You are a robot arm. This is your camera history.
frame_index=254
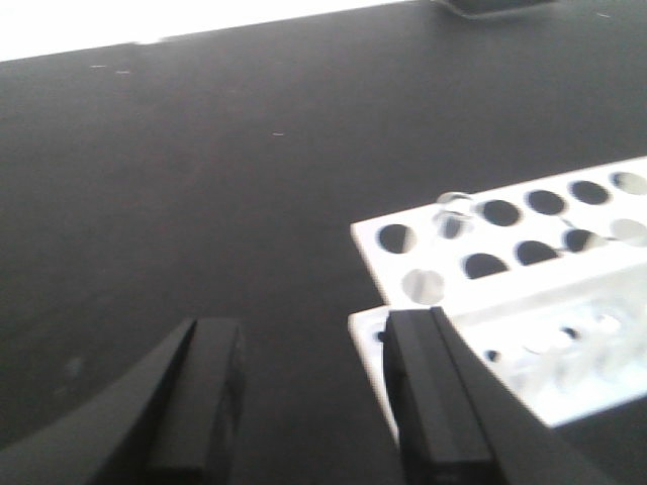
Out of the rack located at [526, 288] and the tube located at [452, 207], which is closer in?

the rack

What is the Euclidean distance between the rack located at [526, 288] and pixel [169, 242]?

around 266 mm

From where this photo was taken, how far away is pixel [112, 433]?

around 71 mm

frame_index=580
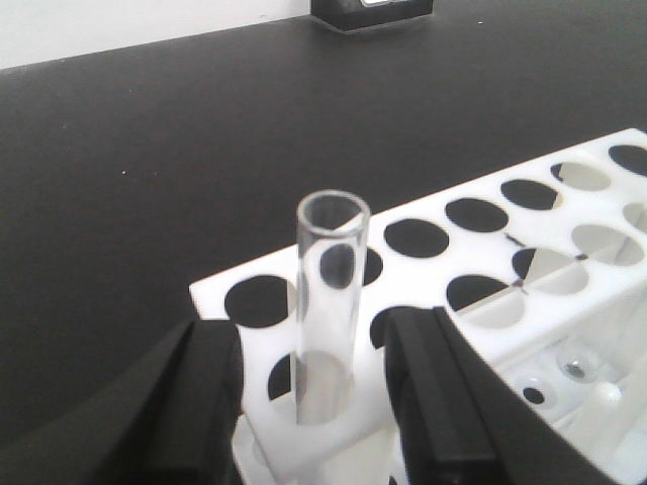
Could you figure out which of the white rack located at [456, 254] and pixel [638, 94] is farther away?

pixel [638, 94]

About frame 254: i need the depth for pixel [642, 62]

around 592 mm

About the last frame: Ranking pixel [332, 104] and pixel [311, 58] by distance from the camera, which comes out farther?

pixel [311, 58]

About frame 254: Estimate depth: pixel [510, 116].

around 516 mm

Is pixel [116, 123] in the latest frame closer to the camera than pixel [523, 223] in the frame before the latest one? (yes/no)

no

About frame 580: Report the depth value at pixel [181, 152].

around 412 mm

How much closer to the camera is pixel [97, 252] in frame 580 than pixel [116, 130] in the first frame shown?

202 mm

